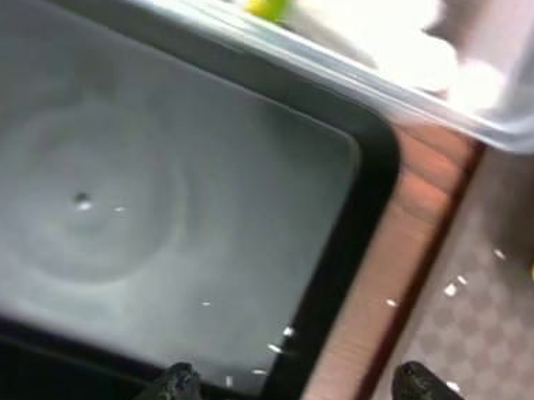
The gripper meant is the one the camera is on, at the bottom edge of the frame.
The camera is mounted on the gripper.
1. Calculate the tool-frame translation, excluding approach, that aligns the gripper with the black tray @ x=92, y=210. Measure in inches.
It's 4.0 inches left and 0.9 inches down in the gripper's frame.
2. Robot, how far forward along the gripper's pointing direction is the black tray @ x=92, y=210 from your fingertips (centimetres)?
14.1 centimetres forward.
